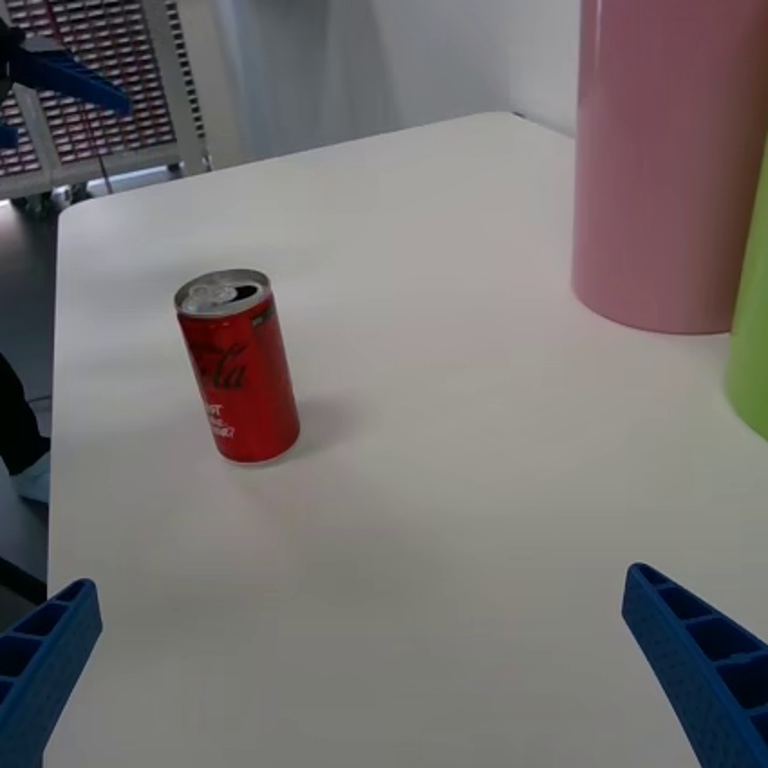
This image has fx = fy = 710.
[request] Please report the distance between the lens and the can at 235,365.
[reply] Roughly 37.1cm from the viewpoint.
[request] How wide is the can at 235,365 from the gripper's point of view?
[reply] Roughly 5.0cm.
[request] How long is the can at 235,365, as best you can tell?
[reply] Looks like 11.1cm.
